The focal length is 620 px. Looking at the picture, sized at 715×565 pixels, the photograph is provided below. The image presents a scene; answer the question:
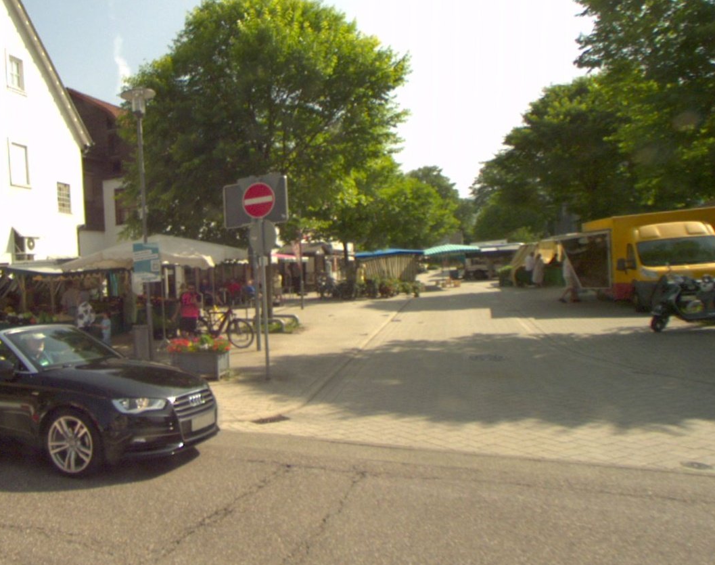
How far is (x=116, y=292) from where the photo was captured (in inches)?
839

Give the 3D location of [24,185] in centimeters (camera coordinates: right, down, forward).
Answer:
(-1150, -347, 1934)

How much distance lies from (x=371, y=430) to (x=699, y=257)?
1579 cm

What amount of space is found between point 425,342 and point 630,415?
8.27 m

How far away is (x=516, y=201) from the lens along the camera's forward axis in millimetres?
33340

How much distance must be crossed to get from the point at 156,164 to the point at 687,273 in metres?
14.2

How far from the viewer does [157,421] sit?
508 cm

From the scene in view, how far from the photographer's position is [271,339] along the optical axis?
17494 millimetres

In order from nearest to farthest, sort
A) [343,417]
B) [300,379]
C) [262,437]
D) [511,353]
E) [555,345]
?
[262,437] → [343,417] → [300,379] → [511,353] → [555,345]

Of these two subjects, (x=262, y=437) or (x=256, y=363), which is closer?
(x=262, y=437)

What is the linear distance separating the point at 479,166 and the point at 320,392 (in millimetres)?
25483

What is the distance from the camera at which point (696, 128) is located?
47.1 feet

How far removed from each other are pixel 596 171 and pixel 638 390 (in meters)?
21.2

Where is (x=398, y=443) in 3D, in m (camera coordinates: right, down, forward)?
(0.39, 1.87, 7.51)

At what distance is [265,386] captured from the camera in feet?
36.3

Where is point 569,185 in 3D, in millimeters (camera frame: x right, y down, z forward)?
(8533, -4153, 31194)

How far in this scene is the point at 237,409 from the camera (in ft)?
30.2

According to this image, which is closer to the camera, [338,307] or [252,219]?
[252,219]

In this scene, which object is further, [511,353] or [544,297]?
[544,297]

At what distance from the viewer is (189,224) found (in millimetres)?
17551

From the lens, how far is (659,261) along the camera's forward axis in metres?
21.1

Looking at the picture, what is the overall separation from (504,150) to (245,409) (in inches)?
1051

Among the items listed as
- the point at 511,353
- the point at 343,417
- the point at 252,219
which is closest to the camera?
the point at 343,417
